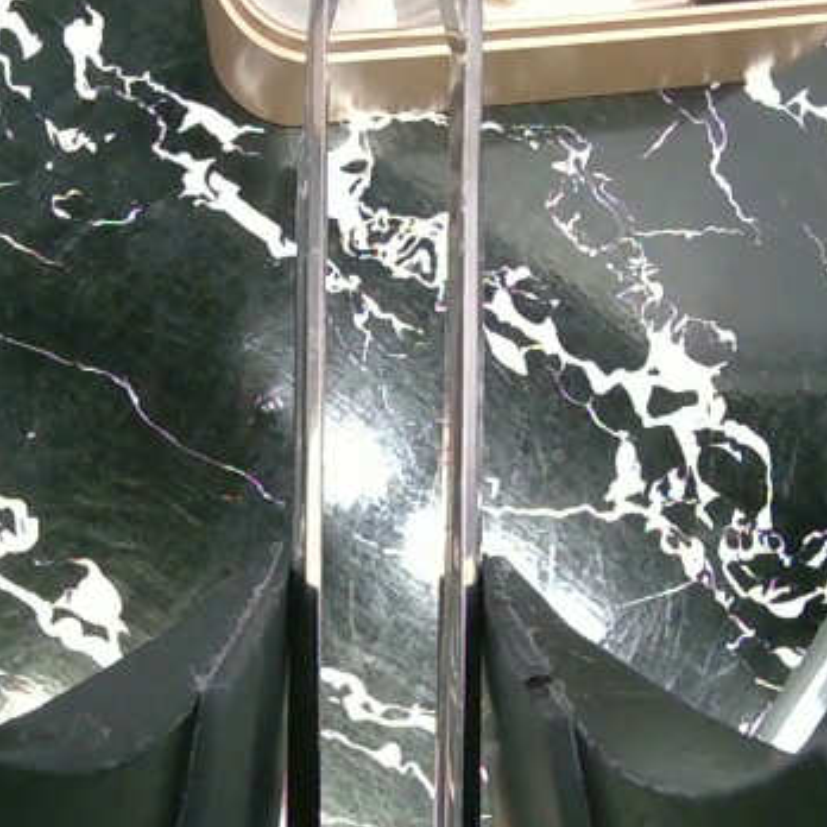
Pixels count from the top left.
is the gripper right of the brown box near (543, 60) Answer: no
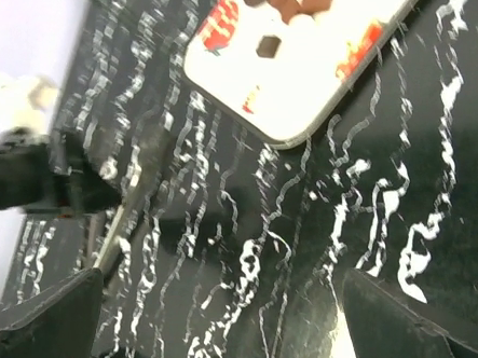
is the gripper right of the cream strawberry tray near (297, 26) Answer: no
